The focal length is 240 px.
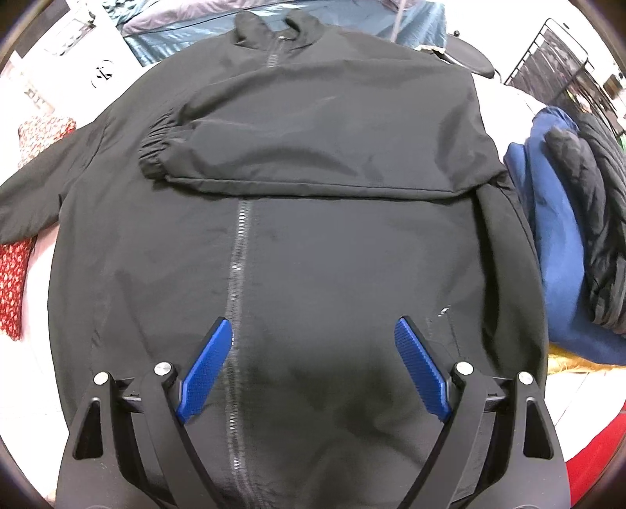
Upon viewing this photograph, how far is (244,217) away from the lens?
0.218 meters

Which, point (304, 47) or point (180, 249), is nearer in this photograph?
point (180, 249)

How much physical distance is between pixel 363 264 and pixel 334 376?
0.099 m

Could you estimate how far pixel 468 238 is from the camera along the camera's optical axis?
211mm

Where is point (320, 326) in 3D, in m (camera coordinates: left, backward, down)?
(-0.005, -0.193, 0.059)

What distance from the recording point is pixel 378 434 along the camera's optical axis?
16.4cm

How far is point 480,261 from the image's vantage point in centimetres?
20.5

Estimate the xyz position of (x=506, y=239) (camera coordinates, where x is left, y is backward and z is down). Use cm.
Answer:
(-18.5, -17.6, -1.4)

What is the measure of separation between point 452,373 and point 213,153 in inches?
9.87

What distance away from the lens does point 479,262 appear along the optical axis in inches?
8.07

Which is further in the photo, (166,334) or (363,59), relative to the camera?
(363,59)

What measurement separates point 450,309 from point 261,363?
0.581ft

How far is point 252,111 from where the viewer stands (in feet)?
0.750

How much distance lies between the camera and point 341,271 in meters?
0.204

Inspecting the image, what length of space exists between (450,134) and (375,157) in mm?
105

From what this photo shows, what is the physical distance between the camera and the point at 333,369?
18.3 centimetres

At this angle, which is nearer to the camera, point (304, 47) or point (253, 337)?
point (253, 337)
